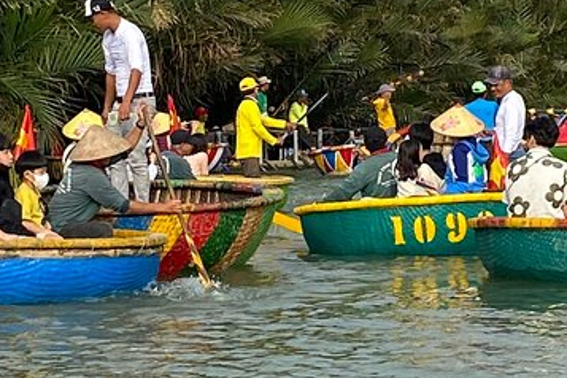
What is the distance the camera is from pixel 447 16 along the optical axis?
46.6m

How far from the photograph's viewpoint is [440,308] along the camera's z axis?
1517 centimetres

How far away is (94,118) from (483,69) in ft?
90.4

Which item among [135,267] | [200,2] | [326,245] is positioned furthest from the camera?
[200,2]

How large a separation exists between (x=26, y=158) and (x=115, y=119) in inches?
41.6

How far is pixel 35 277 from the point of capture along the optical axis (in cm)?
1492

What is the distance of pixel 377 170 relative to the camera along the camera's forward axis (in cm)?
1943

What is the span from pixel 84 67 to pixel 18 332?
36.7 ft

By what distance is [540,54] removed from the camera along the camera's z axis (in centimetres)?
5308

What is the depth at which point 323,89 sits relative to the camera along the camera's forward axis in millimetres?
42851

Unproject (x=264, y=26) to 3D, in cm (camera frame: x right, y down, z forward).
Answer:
(-33, -282, 3458)

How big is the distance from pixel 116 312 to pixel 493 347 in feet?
10.4

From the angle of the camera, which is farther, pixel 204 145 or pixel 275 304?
pixel 204 145

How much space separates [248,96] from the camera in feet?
96.9

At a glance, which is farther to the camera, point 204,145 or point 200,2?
point 200,2

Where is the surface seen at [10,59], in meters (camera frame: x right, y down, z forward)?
(-3.29, -1.56, 24.06)

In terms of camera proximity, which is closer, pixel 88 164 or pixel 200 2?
pixel 88 164

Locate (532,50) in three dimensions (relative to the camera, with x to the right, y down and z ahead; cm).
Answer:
(634, -353, 5079)

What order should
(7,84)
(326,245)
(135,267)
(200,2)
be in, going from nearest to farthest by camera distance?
1. (135,267)
2. (326,245)
3. (7,84)
4. (200,2)

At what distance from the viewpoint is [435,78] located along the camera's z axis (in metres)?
44.5

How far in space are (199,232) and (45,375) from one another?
5.35 m

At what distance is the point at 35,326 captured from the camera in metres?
14.0

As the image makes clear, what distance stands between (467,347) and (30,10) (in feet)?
40.0
